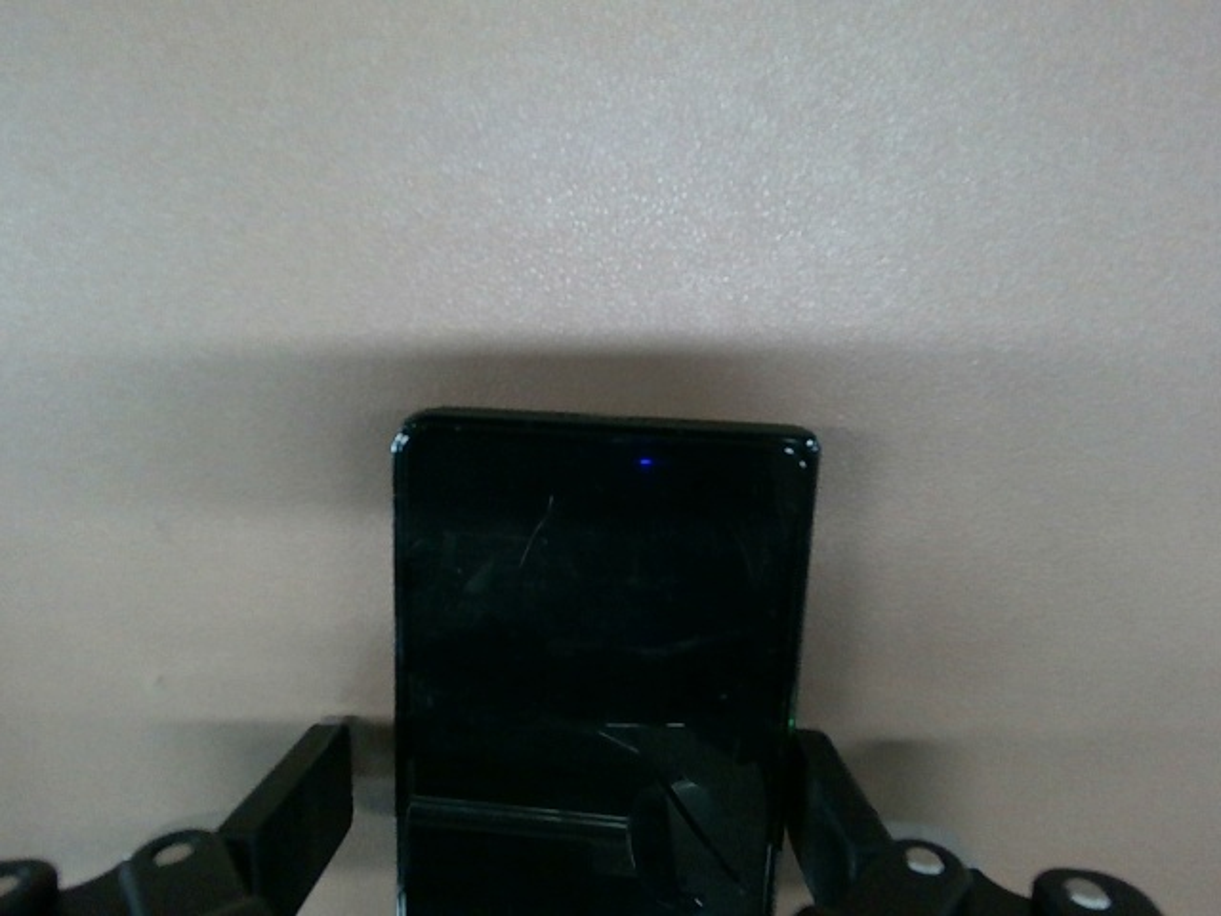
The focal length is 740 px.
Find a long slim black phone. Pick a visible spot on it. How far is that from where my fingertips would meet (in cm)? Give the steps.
Where the fingertips would meet: pixel (570, 745), depth ~ 16.4 cm
Long slim black phone: pixel (605, 611), depth ~ 12.2 cm
Ahead = object depth - fingertip depth = 12.2 - 16.4 = -4.2 cm
Right of the fingertips ~ 0.9 cm
Down from the fingertips ~ -3.8 cm
Straight-line distance = sqrt(ahead**2 + right**2 + down**2) = sqrt((-4.2)**2 + 0.9**2 + (-3.8)**2) = 5.7 cm
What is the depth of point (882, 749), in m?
0.138
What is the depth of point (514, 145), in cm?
11.9
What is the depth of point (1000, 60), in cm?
11.2
